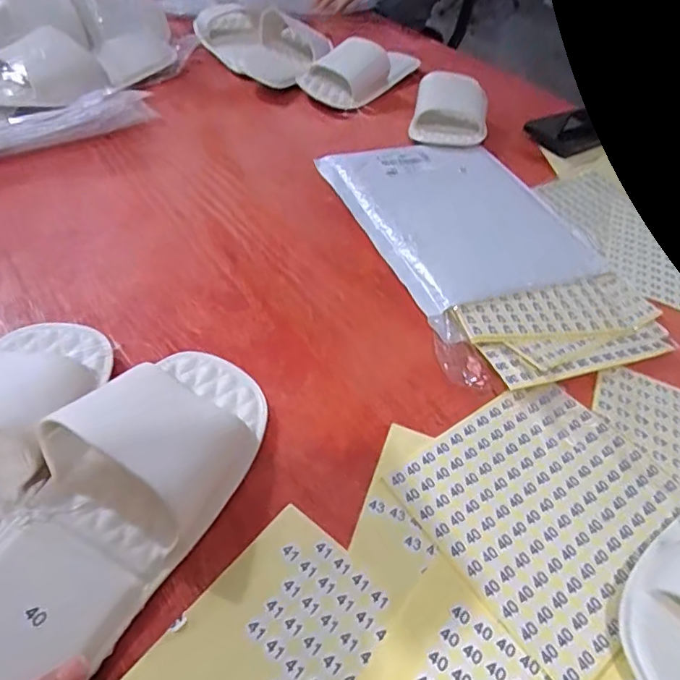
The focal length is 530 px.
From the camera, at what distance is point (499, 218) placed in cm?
55.5

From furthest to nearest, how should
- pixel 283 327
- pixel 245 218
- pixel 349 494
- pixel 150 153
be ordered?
pixel 150 153 → pixel 245 218 → pixel 283 327 → pixel 349 494

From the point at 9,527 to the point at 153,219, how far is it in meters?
0.325

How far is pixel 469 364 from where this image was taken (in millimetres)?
420

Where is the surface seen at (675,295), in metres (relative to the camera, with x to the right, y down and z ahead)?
(0.330, -0.044, 0.520)

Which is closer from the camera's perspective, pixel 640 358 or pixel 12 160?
pixel 640 358

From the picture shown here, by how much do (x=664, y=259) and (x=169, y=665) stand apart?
0.576 m

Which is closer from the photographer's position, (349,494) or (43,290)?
(349,494)

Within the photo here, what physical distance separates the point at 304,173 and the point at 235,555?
16.86 inches

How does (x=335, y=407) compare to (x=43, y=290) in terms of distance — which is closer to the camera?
(x=335, y=407)

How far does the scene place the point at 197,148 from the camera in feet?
2.028

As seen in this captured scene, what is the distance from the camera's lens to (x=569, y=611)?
0.305 metres

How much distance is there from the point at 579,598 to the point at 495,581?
0.159 ft

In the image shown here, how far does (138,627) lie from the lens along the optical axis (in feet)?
0.923

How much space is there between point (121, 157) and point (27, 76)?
0.552 ft

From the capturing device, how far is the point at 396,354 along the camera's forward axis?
42.6 cm

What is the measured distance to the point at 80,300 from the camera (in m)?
0.448

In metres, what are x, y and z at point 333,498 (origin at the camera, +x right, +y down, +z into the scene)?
(-0.004, 0.103, 0.343)

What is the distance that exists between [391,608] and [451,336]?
0.215 metres

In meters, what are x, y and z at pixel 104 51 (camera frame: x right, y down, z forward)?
(-0.308, -0.377, 0.692)

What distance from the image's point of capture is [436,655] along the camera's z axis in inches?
11.21

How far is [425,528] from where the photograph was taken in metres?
0.333

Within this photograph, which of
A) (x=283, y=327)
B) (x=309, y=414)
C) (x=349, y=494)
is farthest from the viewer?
(x=283, y=327)
